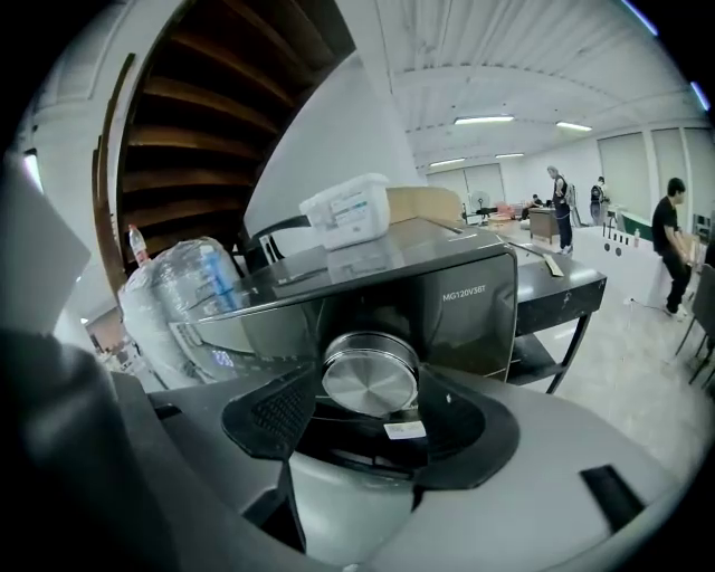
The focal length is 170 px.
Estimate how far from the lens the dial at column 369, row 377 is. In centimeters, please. approximately 9.6 cm
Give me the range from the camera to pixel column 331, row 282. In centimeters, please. approximately 10.7 cm
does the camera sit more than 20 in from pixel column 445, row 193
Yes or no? yes
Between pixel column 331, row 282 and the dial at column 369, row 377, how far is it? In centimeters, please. approximately 6.4 cm
